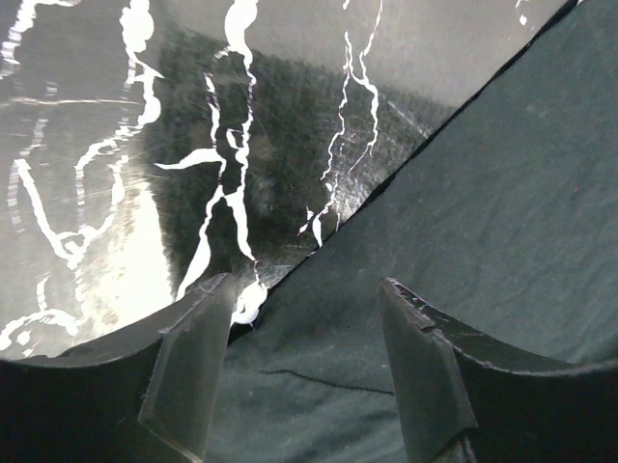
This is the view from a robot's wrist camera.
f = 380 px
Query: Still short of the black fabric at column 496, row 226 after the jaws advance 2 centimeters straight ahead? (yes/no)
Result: yes
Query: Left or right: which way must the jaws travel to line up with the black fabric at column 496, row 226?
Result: right
